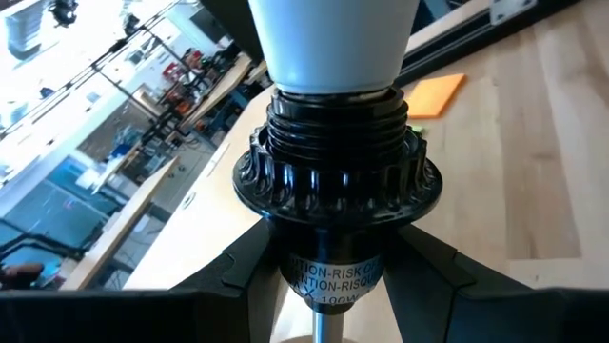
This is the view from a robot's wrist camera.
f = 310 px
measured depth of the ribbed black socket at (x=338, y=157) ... 7.4 cm
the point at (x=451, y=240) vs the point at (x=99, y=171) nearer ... the point at (x=451, y=240)
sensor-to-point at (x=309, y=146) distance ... 7.4 cm
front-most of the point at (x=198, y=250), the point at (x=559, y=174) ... the point at (x=559, y=174)
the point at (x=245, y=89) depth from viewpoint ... 293.5 cm
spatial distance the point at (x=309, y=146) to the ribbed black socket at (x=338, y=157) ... 0.7 cm
